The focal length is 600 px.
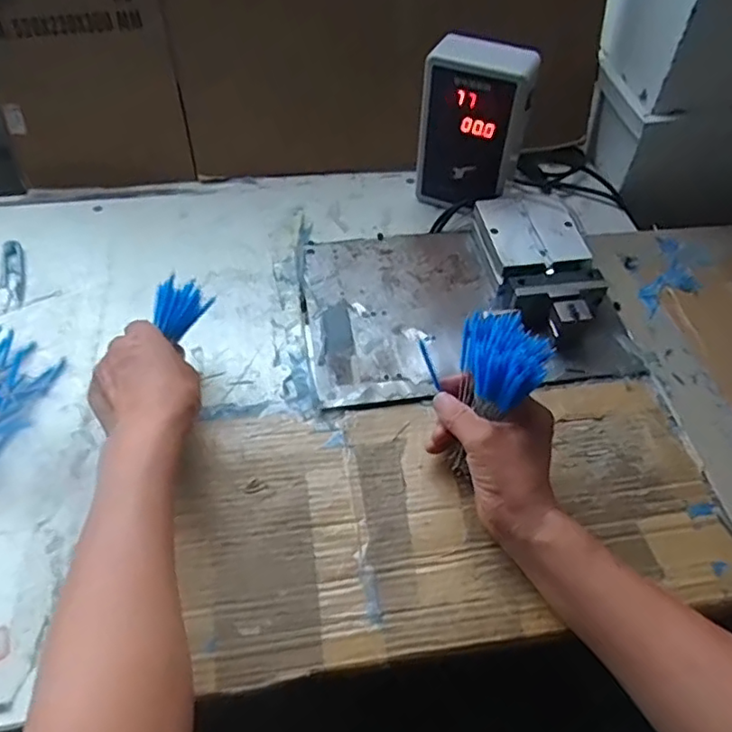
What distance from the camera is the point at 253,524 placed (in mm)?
492

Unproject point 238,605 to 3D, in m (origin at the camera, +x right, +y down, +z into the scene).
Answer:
(-0.095, 0.178, 0.450)

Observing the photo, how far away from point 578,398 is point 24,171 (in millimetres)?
732

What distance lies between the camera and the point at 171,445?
401 millimetres

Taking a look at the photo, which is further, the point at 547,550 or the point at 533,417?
the point at 533,417

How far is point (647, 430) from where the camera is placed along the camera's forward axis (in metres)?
0.548

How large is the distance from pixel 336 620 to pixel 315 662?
0.104 ft

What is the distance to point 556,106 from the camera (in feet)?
2.757

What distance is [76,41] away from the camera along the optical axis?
28.08 inches

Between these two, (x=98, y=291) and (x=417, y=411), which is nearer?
(x=417, y=411)

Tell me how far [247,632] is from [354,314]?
32.0 cm

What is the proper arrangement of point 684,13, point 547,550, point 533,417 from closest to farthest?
point 547,550 → point 533,417 → point 684,13

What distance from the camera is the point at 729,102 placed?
0.826 meters

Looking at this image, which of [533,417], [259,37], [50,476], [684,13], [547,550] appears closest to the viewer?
[547,550]

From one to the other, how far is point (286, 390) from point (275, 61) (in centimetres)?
44.3

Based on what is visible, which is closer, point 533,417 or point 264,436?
point 533,417

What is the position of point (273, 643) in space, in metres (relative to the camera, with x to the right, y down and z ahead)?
(-0.067, 0.200, 0.434)

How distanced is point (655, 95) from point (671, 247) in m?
0.172

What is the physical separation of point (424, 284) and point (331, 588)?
0.338 metres

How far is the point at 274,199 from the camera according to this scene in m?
0.769

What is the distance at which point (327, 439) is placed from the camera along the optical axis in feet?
1.766

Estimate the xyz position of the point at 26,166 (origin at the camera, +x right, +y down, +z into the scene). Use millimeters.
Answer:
(-438, -257, 778)

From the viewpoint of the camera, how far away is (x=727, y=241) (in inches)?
27.99
